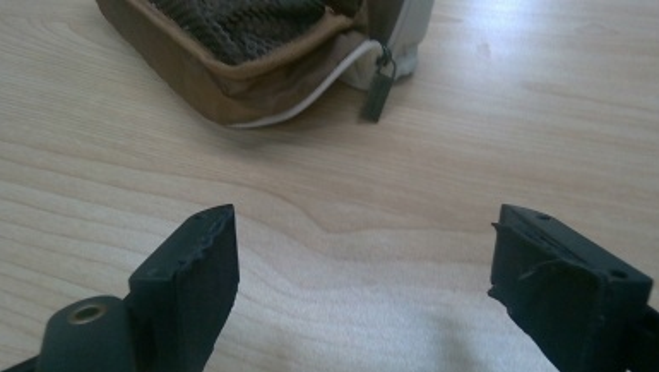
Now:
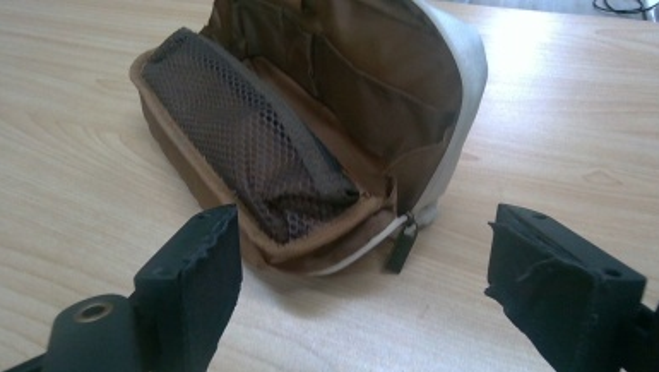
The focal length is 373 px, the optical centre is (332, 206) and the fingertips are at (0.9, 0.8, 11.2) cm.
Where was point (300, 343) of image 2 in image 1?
[268, 191]
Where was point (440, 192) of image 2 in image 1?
[419, 37]
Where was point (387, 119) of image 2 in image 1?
out of view
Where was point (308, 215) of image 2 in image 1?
[269, 37]
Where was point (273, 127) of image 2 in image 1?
out of view
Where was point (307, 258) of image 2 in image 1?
[269, 87]
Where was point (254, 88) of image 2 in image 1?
out of view
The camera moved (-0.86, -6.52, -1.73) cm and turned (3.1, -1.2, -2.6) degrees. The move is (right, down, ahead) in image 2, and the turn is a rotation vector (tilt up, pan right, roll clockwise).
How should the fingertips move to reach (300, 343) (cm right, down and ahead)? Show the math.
Same point in image 1: (268, 191)
Lens distortion: small
Without the rotation = (268, 191) rotated by (-3.1, 1.2, 2.6) degrees = (276, 209)
Disparity in y = 209 - 343 = -134 px
Pixels from centre = 209 - 206 = 3 px
Depth = (focal length * move down - pixels from centre * move ahead) / disparity = (373 * (-6.52) - 3 * (-1.73)) / (-134) = (-2431.96 - (-5.19)) / (-134) = -2426.77 / (-134) = 18.1 cm
Right of the camera = (x - centre x) * depth / focal length = (300 - 332) * 18.1 / 373 = -1.6 cm
Down from the camera = (y - centre y) * depth / focal length = (343 - 206) * 18.1 / 373 = 6.6 cm
Offset = (right, down, depth) - fingertips = (-1.6, 6.6, 18.1) - (0.9, 0.8, 11.2) = (-2.5, 5.8, 6.9) cm
Would closing now pinch that exact spot? no
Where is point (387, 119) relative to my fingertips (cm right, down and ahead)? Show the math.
Same point in image 1: out of view, so can't triangulate
Estimated depth ~ 20.6 cm
Right of the camera = (x - centre x) * depth / focal length = (387 - 332) * 20.6 / 373 = 3.0 cm
Down from the camera = (y - centre y) * depth / focal length = (119 - 206) * 20.6 / 373 = -4.8 cm
Offset = (right, down, depth) - fingertips = (3.0, -4.8, 20.6) - (0.9, 0.8, 11.2) = (2.1, -5.6, 9.4) cm
Would closing now pinch that exact spot? no
